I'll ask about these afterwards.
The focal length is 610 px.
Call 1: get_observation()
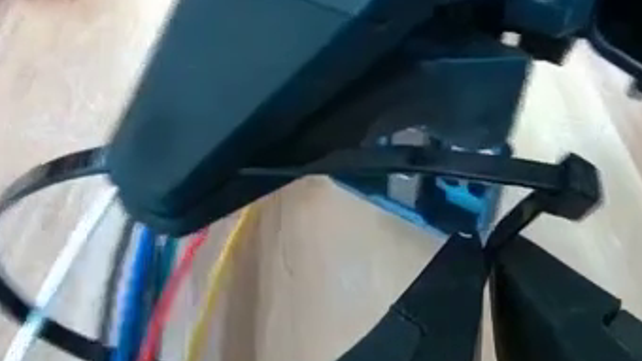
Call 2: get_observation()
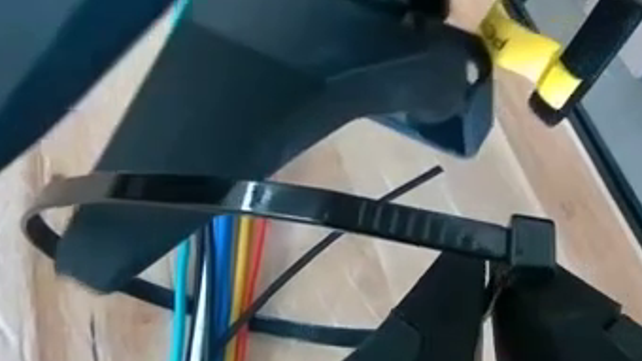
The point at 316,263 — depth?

7.4 in

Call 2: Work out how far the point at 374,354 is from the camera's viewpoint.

2.5 in

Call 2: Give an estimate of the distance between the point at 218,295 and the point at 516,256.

4.0 in

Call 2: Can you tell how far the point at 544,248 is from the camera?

3.5 in

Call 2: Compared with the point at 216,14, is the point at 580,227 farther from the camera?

Yep

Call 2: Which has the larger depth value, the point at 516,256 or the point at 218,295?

The point at 218,295

